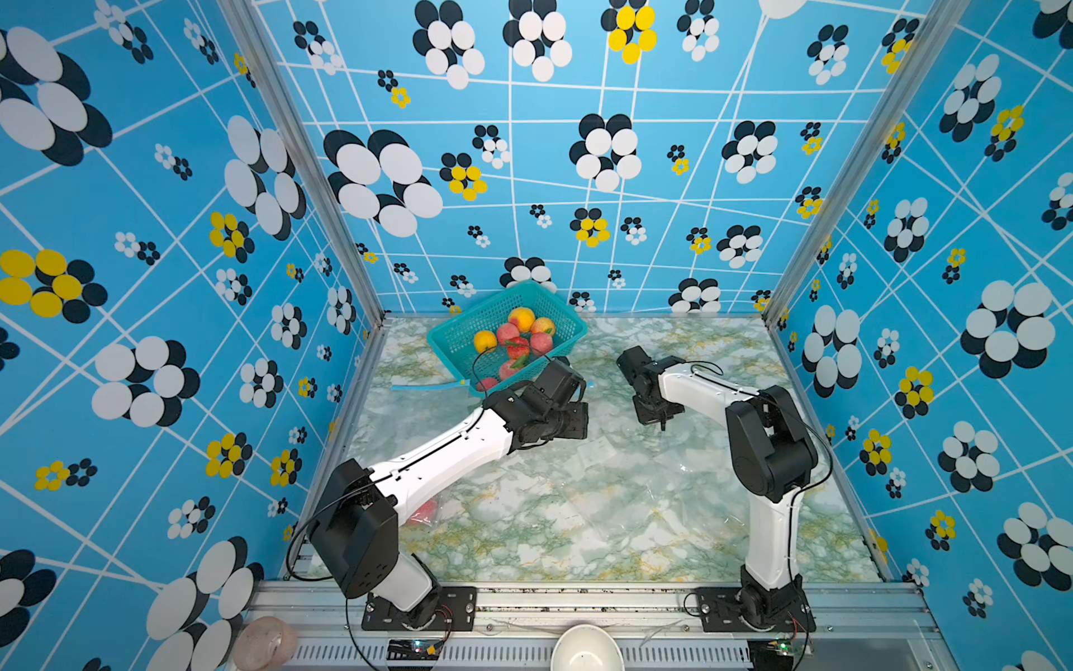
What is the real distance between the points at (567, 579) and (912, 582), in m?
0.657
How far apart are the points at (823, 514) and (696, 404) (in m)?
0.470
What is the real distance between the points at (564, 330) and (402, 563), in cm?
71.6
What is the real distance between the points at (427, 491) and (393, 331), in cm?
81.8
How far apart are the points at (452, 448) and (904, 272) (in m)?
0.910
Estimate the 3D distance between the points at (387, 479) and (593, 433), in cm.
60.1
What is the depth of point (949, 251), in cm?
71.7
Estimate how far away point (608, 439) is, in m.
0.973
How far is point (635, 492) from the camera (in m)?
0.890
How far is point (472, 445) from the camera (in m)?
0.519
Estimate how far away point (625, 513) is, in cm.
85.5
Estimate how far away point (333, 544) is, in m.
0.442
